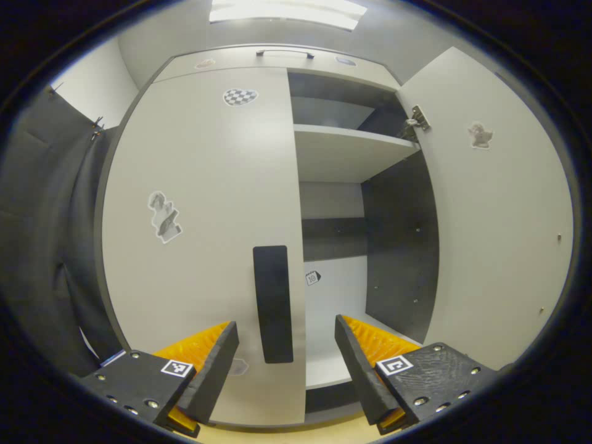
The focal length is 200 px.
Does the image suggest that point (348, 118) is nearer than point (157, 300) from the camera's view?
No

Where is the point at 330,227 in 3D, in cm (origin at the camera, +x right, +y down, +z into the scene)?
(9.6, 1.8, 53.2)

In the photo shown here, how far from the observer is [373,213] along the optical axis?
49.6 cm

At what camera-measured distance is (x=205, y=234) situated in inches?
7.04

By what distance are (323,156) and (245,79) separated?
21.9 centimetres

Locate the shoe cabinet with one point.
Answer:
[272,58]

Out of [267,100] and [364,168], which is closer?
[267,100]

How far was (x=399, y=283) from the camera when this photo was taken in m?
0.384

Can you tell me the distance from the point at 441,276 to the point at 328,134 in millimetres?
328

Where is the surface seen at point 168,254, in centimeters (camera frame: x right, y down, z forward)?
(-13.1, 3.8, 16.9)

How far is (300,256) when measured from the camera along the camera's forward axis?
0.188m

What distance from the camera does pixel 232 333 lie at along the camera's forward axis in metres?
0.120

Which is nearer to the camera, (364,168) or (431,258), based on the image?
(431,258)

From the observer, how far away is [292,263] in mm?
186

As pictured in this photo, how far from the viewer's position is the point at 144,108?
186 mm

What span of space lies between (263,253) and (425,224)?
1.036ft

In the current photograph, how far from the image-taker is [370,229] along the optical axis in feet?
1.680

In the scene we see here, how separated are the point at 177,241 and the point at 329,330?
0.463m
